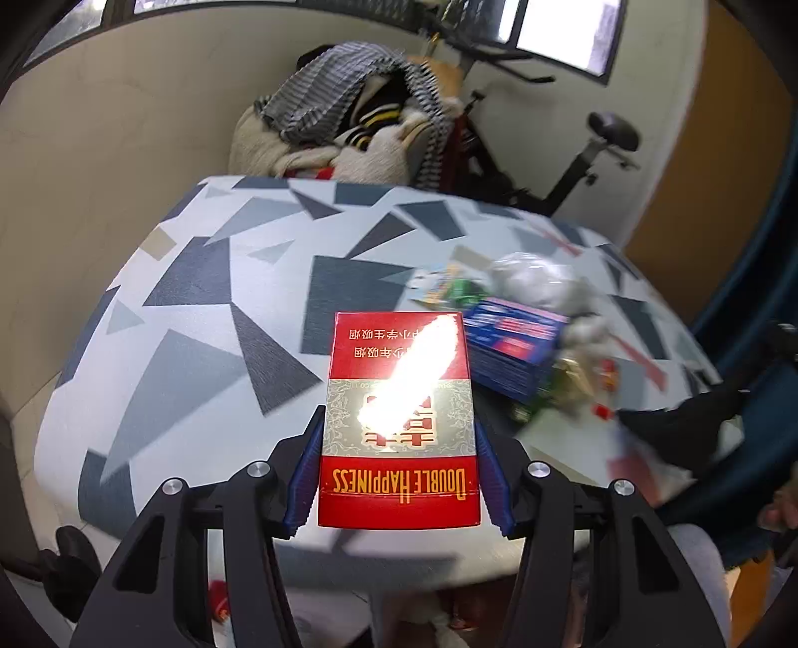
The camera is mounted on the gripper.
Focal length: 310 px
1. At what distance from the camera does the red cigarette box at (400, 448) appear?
10.0cm.
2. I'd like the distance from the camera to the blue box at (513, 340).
21.8cm.
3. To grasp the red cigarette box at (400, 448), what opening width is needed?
5.3cm.
